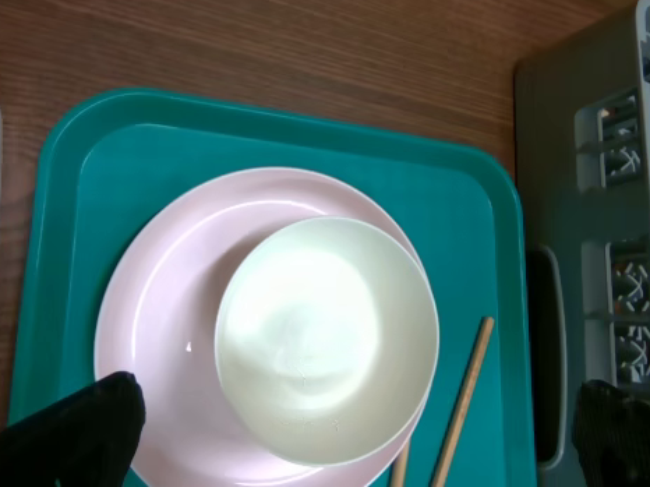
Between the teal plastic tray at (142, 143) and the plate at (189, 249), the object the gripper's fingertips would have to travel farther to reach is the teal plastic tray.
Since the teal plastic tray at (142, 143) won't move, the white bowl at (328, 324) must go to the left in the image to meet it.
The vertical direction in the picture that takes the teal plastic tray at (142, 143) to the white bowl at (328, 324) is down.
